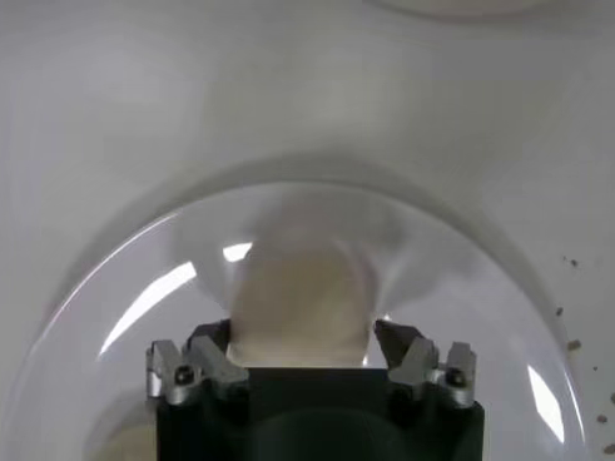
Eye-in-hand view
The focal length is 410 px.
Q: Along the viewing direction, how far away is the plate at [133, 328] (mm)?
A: 229 mm
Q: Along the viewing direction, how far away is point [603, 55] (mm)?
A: 263 mm
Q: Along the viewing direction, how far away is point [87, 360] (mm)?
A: 224 mm
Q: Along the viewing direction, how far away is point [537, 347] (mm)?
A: 233 mm
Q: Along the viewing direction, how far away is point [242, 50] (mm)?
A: 250 mm
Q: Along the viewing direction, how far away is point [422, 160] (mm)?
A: 253 mm
